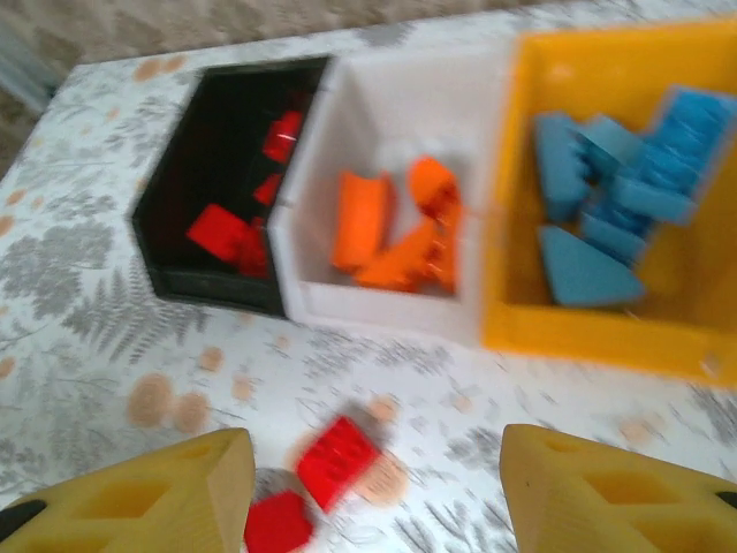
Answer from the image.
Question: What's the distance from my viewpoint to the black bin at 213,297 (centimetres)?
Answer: 31.1

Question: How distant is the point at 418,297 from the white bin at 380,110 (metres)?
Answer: 0.165

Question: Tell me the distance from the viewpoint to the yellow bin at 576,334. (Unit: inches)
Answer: 8.6

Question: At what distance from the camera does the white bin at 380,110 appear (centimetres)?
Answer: 33.7

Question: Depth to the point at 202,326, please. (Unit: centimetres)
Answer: 34.8

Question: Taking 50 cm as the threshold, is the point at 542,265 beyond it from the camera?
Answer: No

